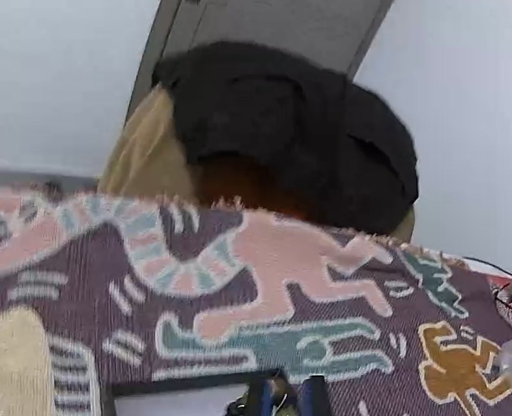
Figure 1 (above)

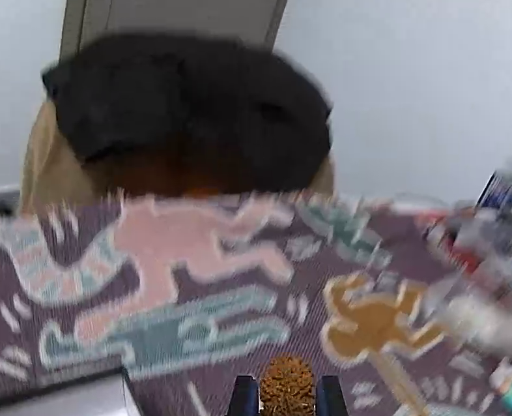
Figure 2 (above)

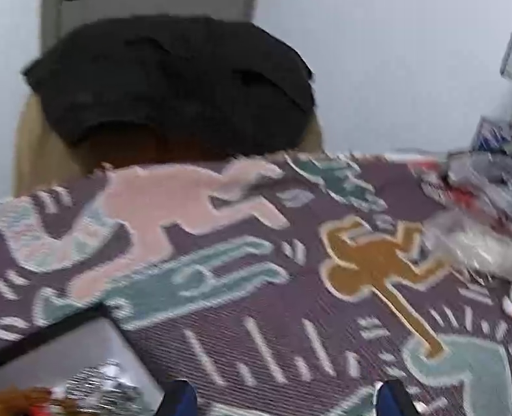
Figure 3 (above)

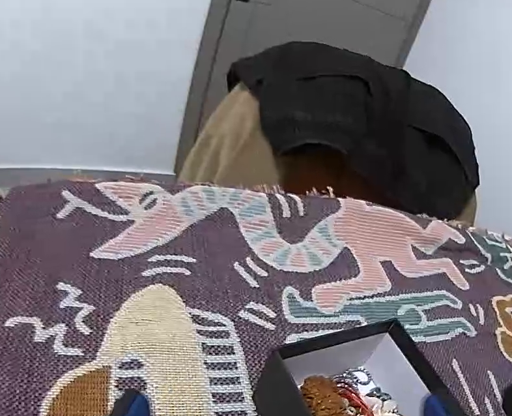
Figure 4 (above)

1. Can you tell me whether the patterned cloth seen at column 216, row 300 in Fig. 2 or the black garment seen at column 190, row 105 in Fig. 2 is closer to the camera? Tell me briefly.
Should be the patterned cloth.
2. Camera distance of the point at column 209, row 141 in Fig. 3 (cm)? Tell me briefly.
The camera is 62 centimetres from the point at column 209, row 141 in Fig. 3.
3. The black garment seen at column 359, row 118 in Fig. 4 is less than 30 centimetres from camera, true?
no
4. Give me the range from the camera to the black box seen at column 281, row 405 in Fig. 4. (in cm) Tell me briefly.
The black box seen at column 281, row 405 in Fig. 4 sits about 21 centimetres away.
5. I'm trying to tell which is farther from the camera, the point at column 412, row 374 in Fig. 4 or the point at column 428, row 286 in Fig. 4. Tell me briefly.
The point at column 428, row 286 in Fig. 4 is deeper.
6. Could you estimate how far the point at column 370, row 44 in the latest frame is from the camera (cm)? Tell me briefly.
Maybe 161 centimetres.
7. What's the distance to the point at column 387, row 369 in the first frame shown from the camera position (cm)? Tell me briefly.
Depth: 33 centimetres.
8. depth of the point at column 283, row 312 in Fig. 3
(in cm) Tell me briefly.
Approximately 31 centimetres.
